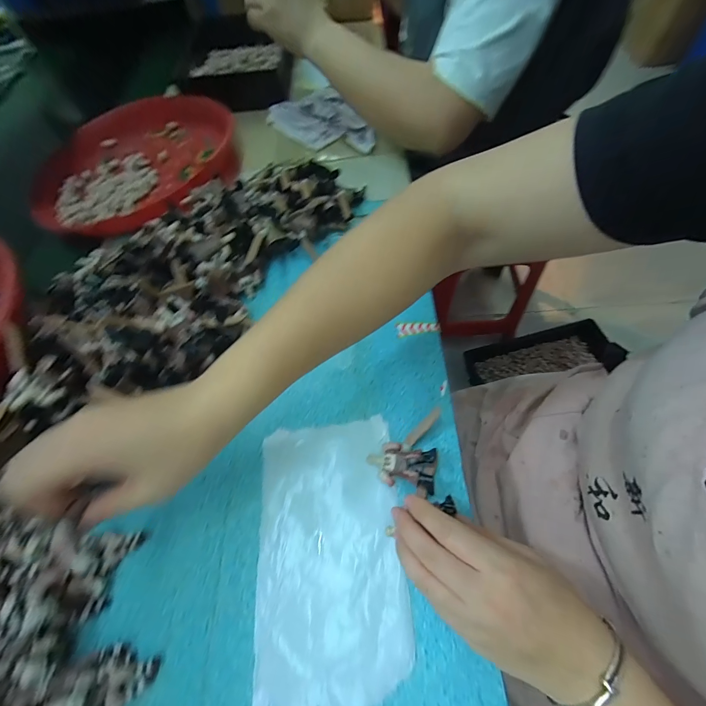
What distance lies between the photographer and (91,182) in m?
0.488

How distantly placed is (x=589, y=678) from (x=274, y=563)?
0.217m

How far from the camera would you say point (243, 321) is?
33.0 cm

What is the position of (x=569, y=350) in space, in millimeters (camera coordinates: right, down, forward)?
(725, -9, 1085)

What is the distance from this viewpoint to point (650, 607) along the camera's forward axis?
0.231 meters

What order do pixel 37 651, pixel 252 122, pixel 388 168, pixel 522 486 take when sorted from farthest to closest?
pixel 252 122, pixel 388 168, pixel 522 486, pixel 37 651

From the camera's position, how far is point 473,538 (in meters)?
0.220

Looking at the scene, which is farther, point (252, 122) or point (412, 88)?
point (252, 122)

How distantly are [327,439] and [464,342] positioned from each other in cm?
82.4

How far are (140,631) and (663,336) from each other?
1.398m

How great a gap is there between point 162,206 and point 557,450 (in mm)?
546

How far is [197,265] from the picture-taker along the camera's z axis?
0.335 metres

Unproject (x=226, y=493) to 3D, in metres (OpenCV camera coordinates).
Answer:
(-0.114, 0.127, 0.293)

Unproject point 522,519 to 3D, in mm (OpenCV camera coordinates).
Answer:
(182, 179, 347)

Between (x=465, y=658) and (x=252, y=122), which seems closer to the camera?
(x=465, y=658)

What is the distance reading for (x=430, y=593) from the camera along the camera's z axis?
214 millimetres

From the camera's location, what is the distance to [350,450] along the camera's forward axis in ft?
0.997

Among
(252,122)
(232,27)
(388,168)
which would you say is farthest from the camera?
(232,27)

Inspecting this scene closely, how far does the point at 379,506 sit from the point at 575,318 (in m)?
1.103

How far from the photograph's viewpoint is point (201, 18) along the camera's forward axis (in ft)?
2.171

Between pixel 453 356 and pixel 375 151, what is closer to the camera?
pixel 375 151

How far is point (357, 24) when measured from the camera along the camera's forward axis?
0.708 m

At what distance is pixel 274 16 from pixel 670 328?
1289 mm
